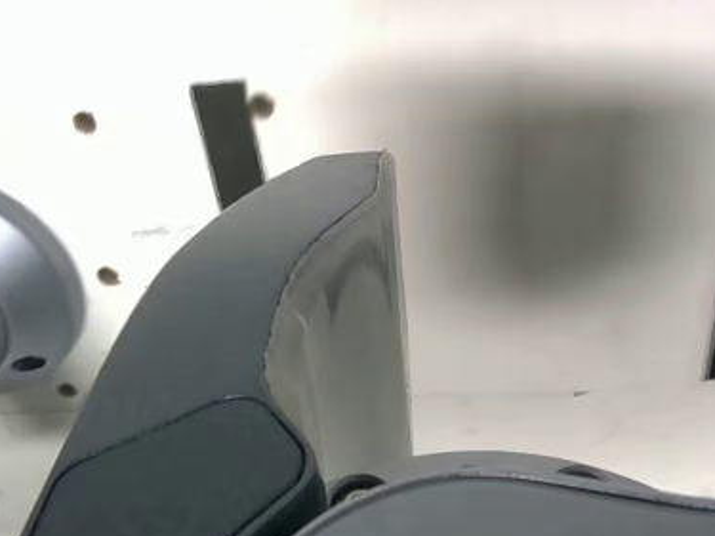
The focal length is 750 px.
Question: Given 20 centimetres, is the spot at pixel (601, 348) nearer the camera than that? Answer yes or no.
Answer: no

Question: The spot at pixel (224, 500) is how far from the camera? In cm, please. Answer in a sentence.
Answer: It's roughly 6.7 centimetres from the lens.

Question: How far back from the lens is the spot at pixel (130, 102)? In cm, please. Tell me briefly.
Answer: About 25.9 centimetres.

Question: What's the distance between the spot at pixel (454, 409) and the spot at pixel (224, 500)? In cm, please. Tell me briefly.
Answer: Estimated: 27.4 centimetres.

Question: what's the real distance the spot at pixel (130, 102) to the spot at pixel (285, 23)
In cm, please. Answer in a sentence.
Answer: It comes to 6.2 centimetres.

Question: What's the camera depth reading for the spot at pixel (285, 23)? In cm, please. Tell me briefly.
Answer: Around 23.9 centimetres.

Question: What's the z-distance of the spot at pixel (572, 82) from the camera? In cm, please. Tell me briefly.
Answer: 24.4 centimetres from the camera.

